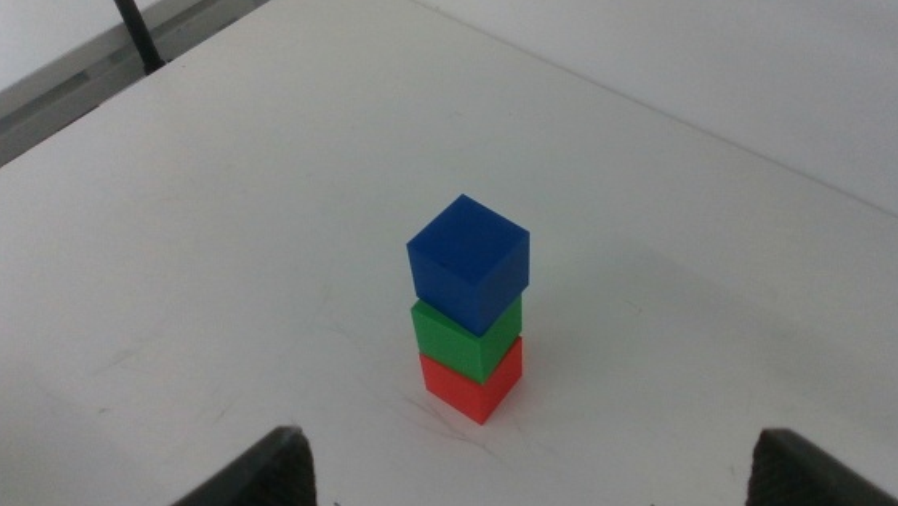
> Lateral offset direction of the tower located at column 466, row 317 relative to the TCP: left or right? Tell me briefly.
left
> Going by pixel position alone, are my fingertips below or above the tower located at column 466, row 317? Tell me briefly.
The fingertips appear below the tower located at column 466, row 317 in the image.
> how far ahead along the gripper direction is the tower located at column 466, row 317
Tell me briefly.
Close to 11.1 in.
